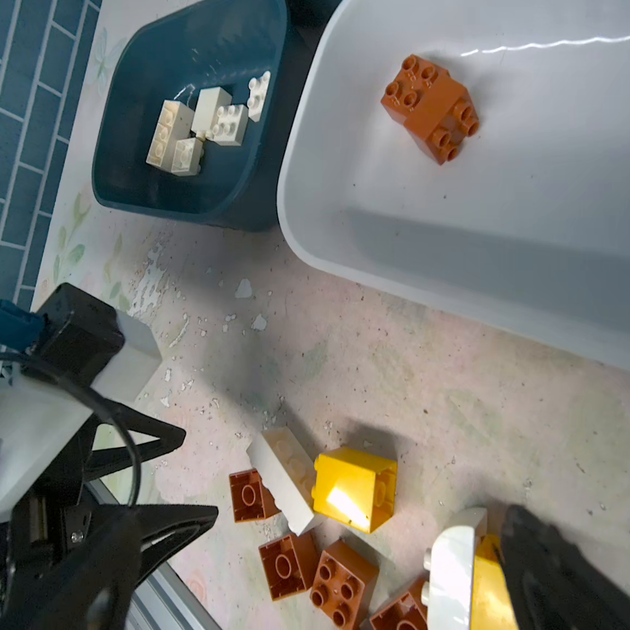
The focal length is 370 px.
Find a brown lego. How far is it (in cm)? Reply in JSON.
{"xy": [427, 101], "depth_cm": 21.0}
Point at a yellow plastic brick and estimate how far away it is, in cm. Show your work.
Position in the image: (354, 491)
Endpoints: (316, 479), (394, 500)
Size in the image = √((394 − 316)² + (500 − 479)²) = 81 px
Physical size ≈ 4.7 cm
Depth = focal length × physical size ÷ size in the image = 370 × 4.7 ÷ 81 = 21.5 cm
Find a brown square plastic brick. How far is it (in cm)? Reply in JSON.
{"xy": [288, 555], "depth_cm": 24.5}
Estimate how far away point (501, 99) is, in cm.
21.7
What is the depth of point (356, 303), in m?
0.261
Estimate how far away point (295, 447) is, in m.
0.268
